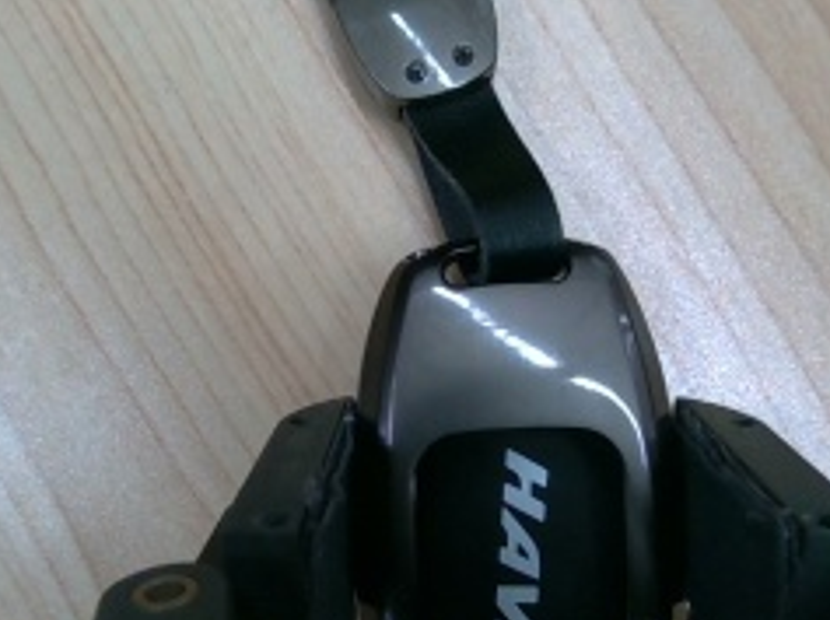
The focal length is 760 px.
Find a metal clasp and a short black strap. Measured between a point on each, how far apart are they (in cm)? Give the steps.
Metal clasp: at (415, 36), depth ≈ 8.7 cm
Short black strap: at (481, 162), depth ≈ 8.4 cm
Difference across the image ≈ 1.7 cm
Depth difference = 8.7 − 8.4 = 0.3 cm
Distance = √(difference across the image² + depth difference²) = √(1.7² + 0.3²) = 1.7 cm
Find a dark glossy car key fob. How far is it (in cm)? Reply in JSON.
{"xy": [513, 523], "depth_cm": 8.1}
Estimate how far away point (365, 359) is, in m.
0.08
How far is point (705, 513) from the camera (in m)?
0.08
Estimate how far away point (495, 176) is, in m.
0.08
